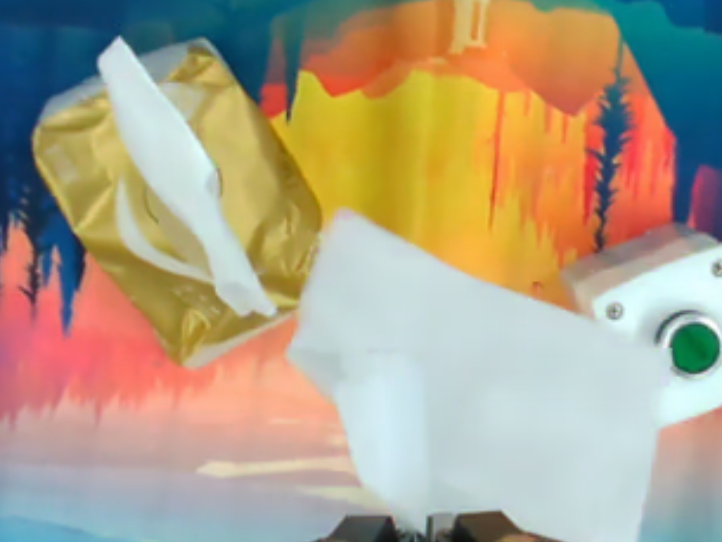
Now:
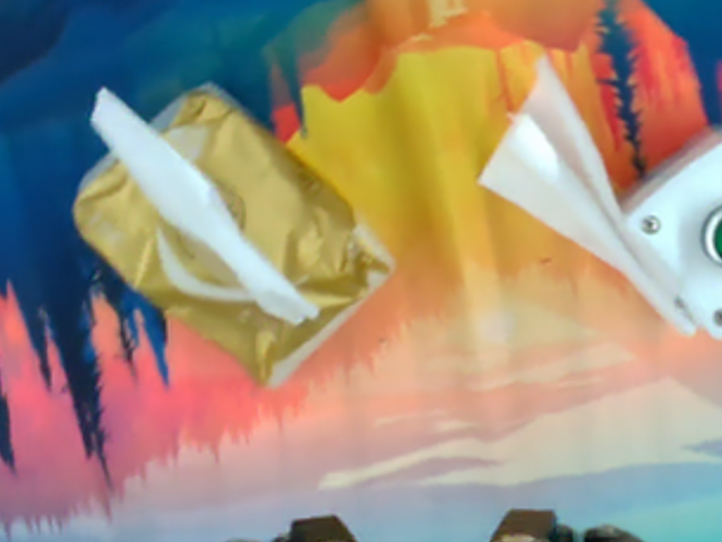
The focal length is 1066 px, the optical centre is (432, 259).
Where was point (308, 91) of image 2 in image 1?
[305, 76]
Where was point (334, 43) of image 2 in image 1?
[345, 37]
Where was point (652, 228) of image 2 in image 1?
[614, 314]
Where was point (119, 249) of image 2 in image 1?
[71, 189]
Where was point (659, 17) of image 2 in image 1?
[659, 108]
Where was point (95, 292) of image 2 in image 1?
[15, 218]
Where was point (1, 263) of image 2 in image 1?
out of view
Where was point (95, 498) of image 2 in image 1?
out of view
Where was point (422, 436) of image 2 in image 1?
[319, 446]
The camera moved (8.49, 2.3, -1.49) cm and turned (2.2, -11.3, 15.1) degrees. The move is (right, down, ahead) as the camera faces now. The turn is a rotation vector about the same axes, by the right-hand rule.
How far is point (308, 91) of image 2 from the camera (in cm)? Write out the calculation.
Match in image 1: (305, 76)
Lens distortion: small
Without the rotation = (305, 76) rotated by (-2.2, 11.3, -15.1) degrees = (476, 130)
Shift in x = 476 − 308 = 168 px
Pixels from centre = 476 − 432 = 44 px
Depth = (focal length × move right − pixels from centre × move ahead) / shift = (1066 × 8.49 − 44 × (-1.49)) / 168 = (9050.34 − (-65.56)) / 168 = 9115.9 / 168 = 54.3 cm
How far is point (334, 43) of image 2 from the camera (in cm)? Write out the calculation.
Match in image 1: (345, 37)
Lens distortion: small
Without the rotation = (345, 37) rotated by (-2.2, 11.3, -15.1) degrees = (504, 82)
Shift in x = 504 − 334 = 170 px
Pixels from centre = 504 − 432 = 72 px
Depth = (focal length × move right − pixels from centre × move ahead) / shift = (1066 × 8.49 − 72 × (-1.49)) / 170 = (9050.34 − (-107.28)) / 170 = 9157.62 / 170 = 53.9 cm
